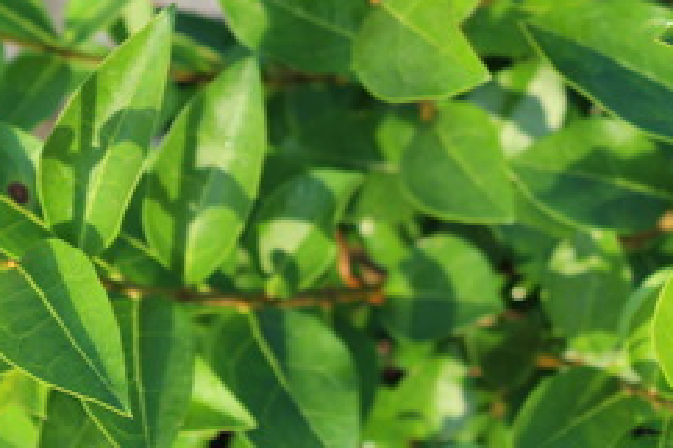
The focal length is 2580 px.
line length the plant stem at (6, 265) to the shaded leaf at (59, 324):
2.4cm.
